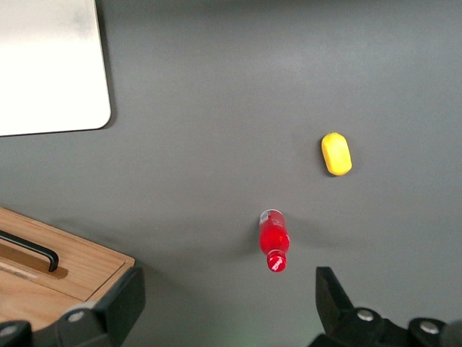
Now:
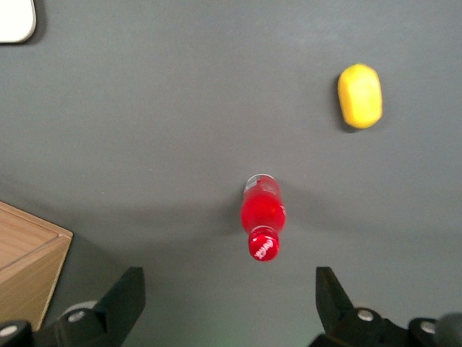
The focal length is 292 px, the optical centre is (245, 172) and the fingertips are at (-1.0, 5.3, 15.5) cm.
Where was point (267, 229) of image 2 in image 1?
[278, 252]
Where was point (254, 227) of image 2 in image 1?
[269, 250]
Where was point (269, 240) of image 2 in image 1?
[279, 258]
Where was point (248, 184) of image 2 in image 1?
[262, 217]
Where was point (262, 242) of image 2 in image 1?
[275, 260]
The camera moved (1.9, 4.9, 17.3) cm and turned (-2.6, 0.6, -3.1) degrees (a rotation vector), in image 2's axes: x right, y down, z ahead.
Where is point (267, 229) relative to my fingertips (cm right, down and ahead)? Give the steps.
Same point in image 1: (278, 252)
Lens distortion: small
Without the rotation = (278, 252) rotated by (2.6, -0.6, 3.1) degrees = (271, 239)
Shift in y = 239 - 229 = 10 px
Pixels from centre = 239 - 172 = 67 px
Depth = (focal length * move down - pixels from centre * move ahead) / shift = (292 * 4.9 - 67 * 17.3) / 10 = (1430.8 - 1159.1) / 10 = 271.7 / 10 = 27.2 cm
Right of the camera = (x - centre x) * depth / focal length = (267 - 245) * 27.2 / 292 = 2.0 cm
Down from the camera = (y - centre y) * depth / focal length = (229 - 172) * 27.2 / 292 = 5.3 cm
Offset = (right, down, depth) - fingertips = (2.0, 5.3, 27.2) - (-1.0, 5.3, 15.5) = (3.0, 0.0, 11.7) cm
Is that point where the fingertips would close? no
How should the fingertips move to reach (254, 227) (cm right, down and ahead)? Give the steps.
Same point in image 1: (269, 250)
Lens distortion: small, but the point shifts too little to triangulate reliably
Depth: about 28.7 cm
Right of the camera = (x - centre x) * depth / focal length = (254 - 245) * 28.7 / 292 = 0.9 cm
Down from the camera = (y - centre y) * depth / focal length = (227 - 172) * 28.7 / 292 = 5.4 cm
Offset = (right, down, depth) - fingertips = (0.9, 5.4, 28.7) - (-1.0, 5.3, 15.5) = (1.9, 0.1, 13.2) cm
Is that point where the fingertips would close? no
